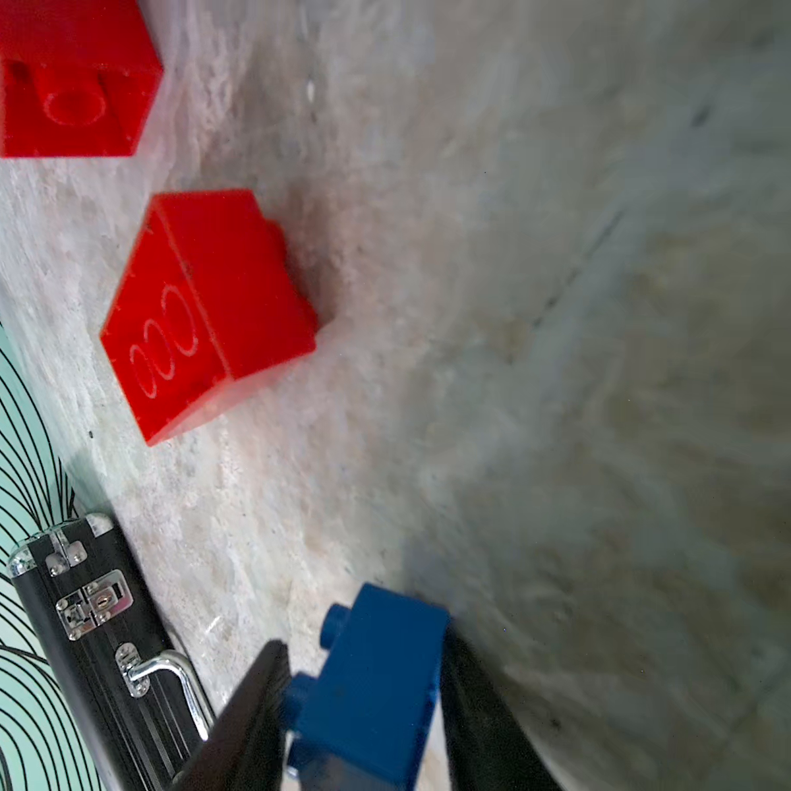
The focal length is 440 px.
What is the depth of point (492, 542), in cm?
7.9
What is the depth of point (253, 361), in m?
0.075
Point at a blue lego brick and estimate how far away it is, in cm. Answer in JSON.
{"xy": [360, 712], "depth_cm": 7.8}
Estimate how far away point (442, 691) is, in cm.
9.2
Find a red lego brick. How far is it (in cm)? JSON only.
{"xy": [61, 64], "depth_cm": 8.5}
